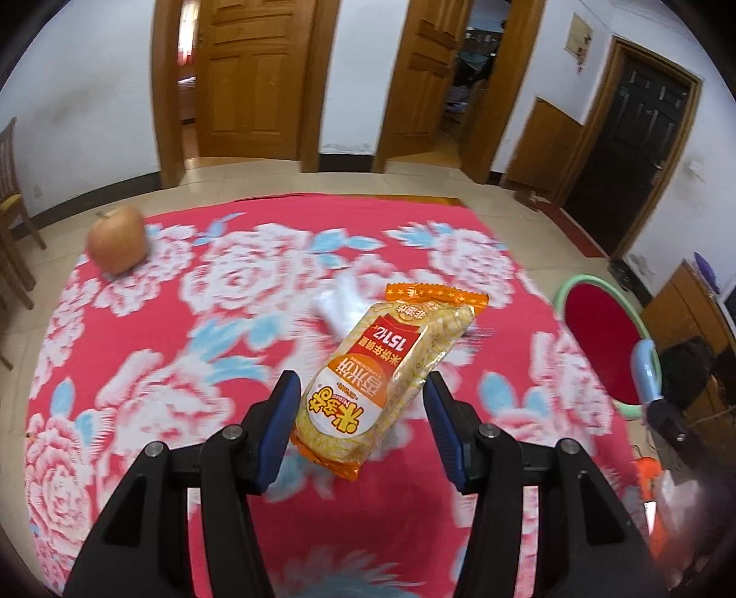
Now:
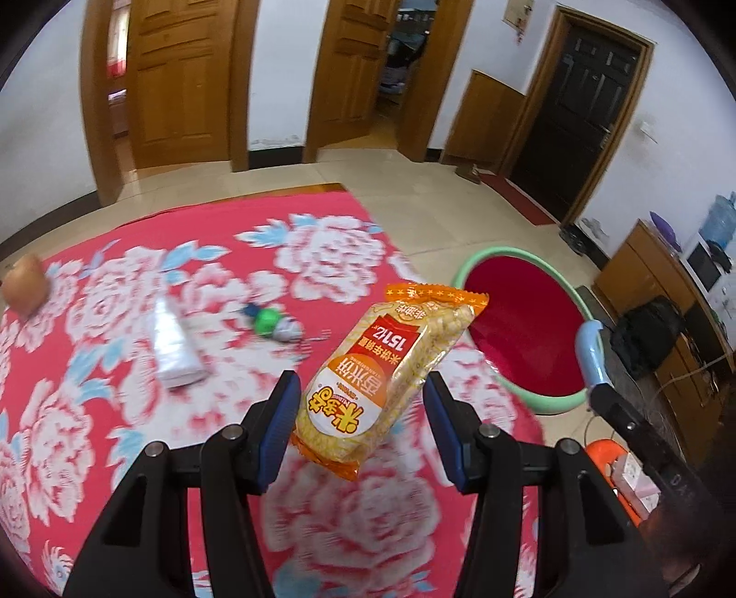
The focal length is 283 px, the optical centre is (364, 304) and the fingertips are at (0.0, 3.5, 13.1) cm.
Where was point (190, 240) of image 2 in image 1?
[337, 227]
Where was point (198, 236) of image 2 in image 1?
[345, 225]
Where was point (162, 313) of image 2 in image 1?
[352, 294]
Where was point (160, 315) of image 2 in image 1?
[350, 296]
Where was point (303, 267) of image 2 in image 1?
[456, 271]
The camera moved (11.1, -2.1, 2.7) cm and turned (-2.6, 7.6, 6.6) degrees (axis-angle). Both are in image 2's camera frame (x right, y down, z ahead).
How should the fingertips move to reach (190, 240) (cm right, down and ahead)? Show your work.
Match in image 1: (337, 227)
Lens distortion: too large to triangulate
Estimated depth ≈ 26.0 cm
Right of the camera ≈ -18.9 cm
Down from the camera ≈ -7.0 cm
From the fingertips = (right, down, depth) - fingertips = (-18.9, -7.0, 26.0) - (0.0, 3.5, 13.1) = (-18.9, -10.5, 12.9) cm
Between the fingers? no
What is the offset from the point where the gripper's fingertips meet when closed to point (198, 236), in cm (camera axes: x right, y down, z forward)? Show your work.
Match in image 1: (345, 225)
Lens distortion: too large to triangulate
Estimated depth ≈ 26.6 cm
Right of the camera ≈ -18.1 cm
Down from the camera ≈ -7.4 cm
From the fingertips = (right, down, depth) - fingertips = (-18.1, -7.4, 26.6) - (0.0, 3.5, 13.1) = (-18.1, -10.9, 13.5) cm
Between the fingers? no
